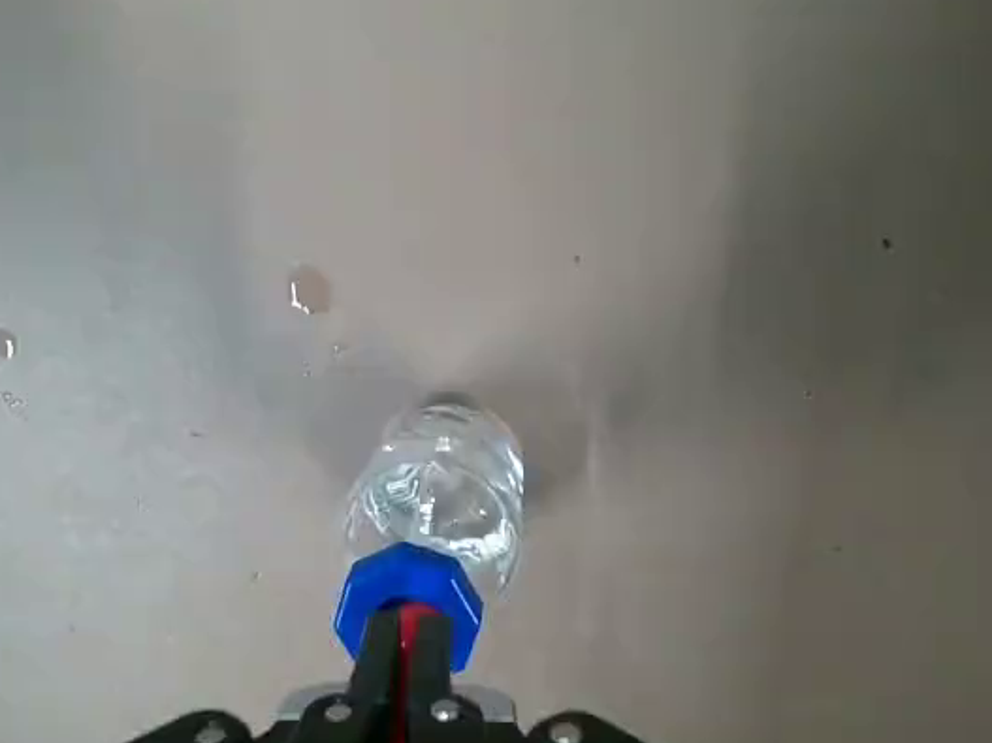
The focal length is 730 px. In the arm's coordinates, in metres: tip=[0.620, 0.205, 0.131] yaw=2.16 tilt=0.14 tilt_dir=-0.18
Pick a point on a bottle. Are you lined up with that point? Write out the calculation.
Bottle: at (439, 486)
Spot straight below the gripper: (425, 603)
Gap right in the picture ≈ -0.001 m
Gap up in the picture ≈ 0.016 m
Picture right, in the arm's axes = (cos(yaw), sin(yaw)) = (cos(2.16), sin(2.16)) = (-0.556, 0.831)
Picture up, in the arm's axes = (-sin(yaw), cos(yaw)) = (-0.831, -0.556)
Move = gap right × picture right + gap up × picture up = -0.001 × (-0.556, 0.831) + 0.016 × (-0.831, -0.556) = (-0.013, -0.010) m
Goal = tip + move = (0.620, 0.205) + (-0.013, -0.010) = (0.607, 0.195) m
Distance to move = √((-0.013)² + (-0.010)²) = 0.016 m
Lined up (within 0.02 m)? 0.016 < 0.02, so yes
